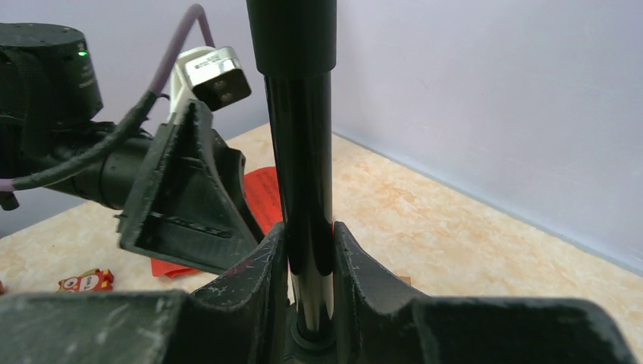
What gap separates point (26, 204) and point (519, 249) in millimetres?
916

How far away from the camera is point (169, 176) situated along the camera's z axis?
0.20 m

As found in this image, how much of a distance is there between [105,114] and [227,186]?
0.57 meters

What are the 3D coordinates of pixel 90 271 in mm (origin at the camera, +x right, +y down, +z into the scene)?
(-357, 134, 500)

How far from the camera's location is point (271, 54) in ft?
0.28

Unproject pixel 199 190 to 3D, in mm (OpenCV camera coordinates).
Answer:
(-75, 4, 201)

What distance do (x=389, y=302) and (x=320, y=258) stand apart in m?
0.07

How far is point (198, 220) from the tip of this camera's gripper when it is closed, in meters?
0.09

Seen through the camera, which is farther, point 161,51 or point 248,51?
point 248,51

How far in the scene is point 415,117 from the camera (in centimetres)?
69.2

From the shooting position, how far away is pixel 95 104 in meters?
0.23

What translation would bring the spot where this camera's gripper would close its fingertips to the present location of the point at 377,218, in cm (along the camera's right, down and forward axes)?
(10.7, 4.3, 45.2)

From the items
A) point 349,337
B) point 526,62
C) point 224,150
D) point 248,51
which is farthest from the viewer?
point 248,51

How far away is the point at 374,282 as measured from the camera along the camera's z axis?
0.08m

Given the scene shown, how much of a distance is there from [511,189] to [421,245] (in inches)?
8.59

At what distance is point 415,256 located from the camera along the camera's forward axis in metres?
0.53

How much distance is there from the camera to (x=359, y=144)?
823mm

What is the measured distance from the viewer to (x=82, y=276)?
0.49m

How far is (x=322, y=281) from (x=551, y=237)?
57.0 cm

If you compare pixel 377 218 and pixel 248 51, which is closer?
pixel 377 218

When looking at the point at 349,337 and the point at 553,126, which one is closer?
the point at 349,337

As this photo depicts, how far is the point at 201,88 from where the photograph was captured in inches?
9.51

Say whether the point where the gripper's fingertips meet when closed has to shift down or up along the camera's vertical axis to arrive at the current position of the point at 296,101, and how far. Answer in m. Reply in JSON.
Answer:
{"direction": "up", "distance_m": 0.044}

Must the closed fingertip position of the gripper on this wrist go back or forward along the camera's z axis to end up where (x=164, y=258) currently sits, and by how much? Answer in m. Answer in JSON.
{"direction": "forward", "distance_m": 0.039}

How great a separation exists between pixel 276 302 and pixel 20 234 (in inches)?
29.01

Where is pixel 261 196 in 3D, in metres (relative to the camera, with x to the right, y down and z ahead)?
(-0.119, 0.025, 0.653)

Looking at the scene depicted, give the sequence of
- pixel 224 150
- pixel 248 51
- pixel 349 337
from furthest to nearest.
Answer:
1. pixel 248 51
2. pixel 224 150
3. pixel 349 337
